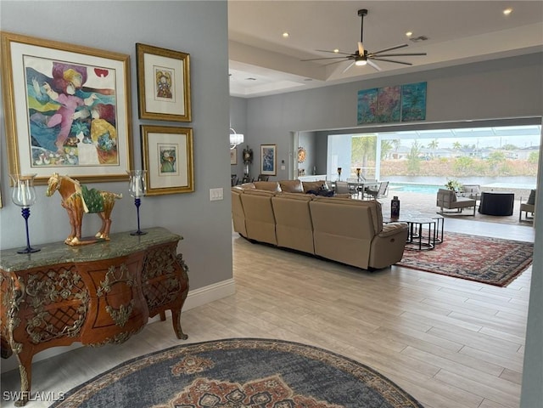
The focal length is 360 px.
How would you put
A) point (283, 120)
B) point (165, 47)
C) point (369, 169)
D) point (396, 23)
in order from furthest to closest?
1. point (369, 169)
2. point (283, 120)
3. point (396, 23)
4. point (165, 47)

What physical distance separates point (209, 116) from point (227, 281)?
6.16ft

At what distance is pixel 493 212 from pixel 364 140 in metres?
7.39

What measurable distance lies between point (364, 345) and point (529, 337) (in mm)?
2331

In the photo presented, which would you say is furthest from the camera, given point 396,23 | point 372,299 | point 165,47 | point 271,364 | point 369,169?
point 369,169

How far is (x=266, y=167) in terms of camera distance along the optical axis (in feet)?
39.6

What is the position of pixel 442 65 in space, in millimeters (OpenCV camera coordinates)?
(3741, -3017, 7785)

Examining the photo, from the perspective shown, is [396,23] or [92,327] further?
[396,23]

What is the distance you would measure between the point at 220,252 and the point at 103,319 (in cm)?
166

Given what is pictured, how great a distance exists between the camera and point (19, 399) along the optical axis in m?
2.35

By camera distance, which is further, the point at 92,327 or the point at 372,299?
the point at 372,299

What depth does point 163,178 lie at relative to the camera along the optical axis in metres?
3.44

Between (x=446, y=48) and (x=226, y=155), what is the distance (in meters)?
6.08

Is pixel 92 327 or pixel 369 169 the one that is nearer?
pixel 92 327

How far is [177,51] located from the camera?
3.46 metres

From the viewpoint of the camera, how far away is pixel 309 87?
10.4m

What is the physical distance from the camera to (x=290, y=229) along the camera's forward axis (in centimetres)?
582

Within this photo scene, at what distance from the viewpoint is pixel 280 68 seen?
27.3 feet

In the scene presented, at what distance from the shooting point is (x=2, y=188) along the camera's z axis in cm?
257

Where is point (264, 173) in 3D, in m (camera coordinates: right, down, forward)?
(-0.25, -1.03, 12.16)

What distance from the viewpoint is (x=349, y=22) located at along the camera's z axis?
249 inches

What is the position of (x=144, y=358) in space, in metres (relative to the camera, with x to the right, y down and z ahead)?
(-1.01, 1.23, 2.84)

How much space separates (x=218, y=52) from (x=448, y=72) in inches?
248
